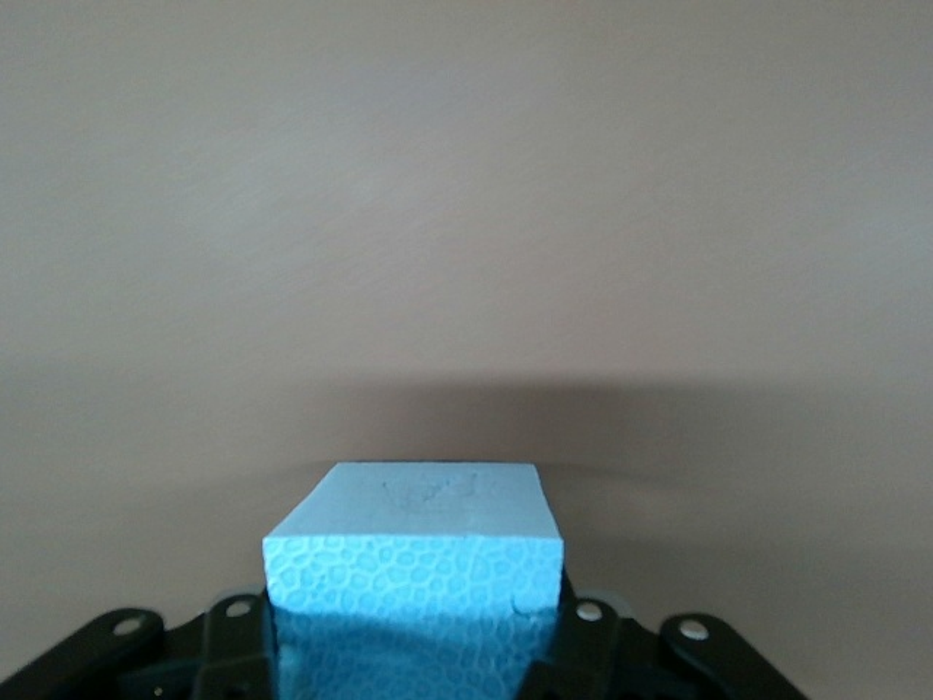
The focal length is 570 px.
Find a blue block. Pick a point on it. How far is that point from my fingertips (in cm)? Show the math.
Where the fingertips would meet: pixel (433, 557), depth ≈ 16.4 cm
Blue block: pixel (413, 575), depth ≈ 11.6 cm
Forward = object depth − fingertip depth = 11.6 − 16.4 = -4.8 cm
Right of the fingertips ≈ -0.1 cm
Down from the fingertips ≈ -1.4 cm
Total distance = √(forward² + right² + down²) = √((-4.8)² + (-0.1)² + (-1.4)²) = 5.0 cm
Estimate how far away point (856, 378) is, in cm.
17.5
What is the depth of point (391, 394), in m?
0.18
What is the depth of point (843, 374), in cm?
17.5
